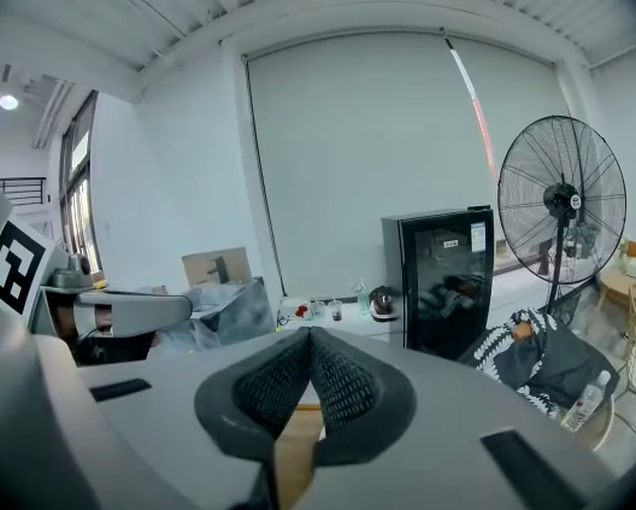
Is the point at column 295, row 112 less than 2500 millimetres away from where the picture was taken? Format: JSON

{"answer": true}

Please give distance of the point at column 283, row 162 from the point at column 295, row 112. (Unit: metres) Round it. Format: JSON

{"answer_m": 0.39}

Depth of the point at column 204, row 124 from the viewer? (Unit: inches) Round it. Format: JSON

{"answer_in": 39}

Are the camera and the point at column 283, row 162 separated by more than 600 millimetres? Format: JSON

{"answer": true}

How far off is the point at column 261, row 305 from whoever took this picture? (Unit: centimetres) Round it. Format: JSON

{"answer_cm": 108}

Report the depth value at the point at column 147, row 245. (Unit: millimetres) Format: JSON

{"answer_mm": 1284}

